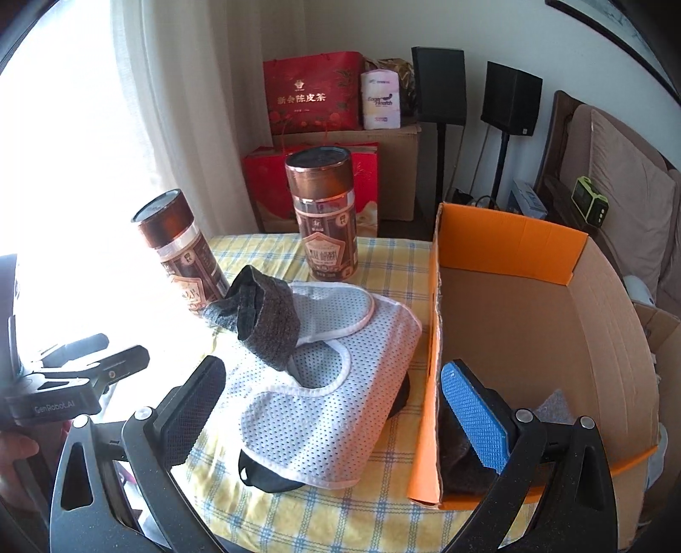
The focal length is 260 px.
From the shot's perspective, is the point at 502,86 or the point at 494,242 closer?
the point at 494,242

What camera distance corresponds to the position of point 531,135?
560 millimetres

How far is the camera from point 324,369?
0.746 ft

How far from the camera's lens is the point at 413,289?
12.38 inches

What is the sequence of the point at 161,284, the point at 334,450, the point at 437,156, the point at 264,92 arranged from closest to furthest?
the point at 334,450 → the point at 161,284 → the point at 264,92 → the point at 437,156

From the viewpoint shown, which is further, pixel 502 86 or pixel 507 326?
pixel 502 86

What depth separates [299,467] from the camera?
0.151m

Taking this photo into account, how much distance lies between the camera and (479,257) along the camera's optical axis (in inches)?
12.00

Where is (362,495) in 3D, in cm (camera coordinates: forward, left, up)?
(16.1, -2.3, -17.4)

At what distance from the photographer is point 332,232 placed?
26.1cm

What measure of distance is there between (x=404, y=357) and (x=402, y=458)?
0.301 feet

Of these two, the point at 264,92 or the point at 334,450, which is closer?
the point at 334,450

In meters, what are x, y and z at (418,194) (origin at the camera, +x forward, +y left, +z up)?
(0.910, -0.318, 0.331)

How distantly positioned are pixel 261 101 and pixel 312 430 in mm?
672

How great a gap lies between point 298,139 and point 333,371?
0.572 meters

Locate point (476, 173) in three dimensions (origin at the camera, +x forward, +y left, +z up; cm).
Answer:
(82.1, -53.9, 41.3)

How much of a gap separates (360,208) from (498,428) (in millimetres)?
594

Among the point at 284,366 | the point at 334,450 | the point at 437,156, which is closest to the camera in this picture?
the point at 334,450

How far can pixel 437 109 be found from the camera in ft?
1.777

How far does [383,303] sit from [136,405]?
0.316 metres

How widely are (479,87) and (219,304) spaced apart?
0.969 m

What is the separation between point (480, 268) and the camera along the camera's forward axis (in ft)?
1.032

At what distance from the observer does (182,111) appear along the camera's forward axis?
0.340m

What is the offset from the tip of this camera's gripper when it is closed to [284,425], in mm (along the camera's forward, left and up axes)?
(53, 40, -76)

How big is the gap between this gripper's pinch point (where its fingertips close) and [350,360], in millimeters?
88

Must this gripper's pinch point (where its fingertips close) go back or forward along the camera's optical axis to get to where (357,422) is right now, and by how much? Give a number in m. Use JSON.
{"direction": "forward", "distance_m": 0.043}

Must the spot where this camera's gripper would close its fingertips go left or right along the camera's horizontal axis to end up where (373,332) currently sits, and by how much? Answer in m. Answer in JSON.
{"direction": "right", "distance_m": 0.034}
